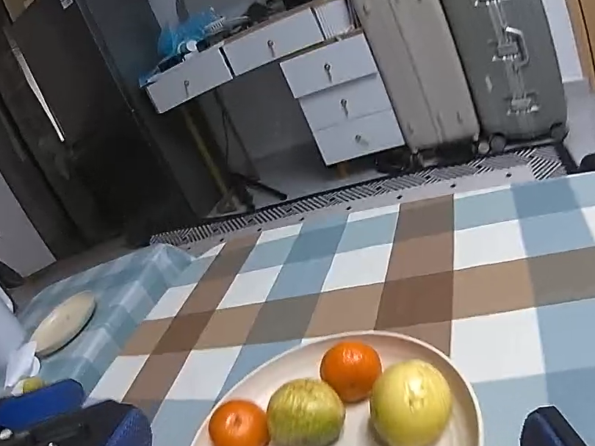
Prompt: How wide is the green-yellow fruit at (410, 403), so I know how far to open the claw?
Response: About 4.9 centimeters.

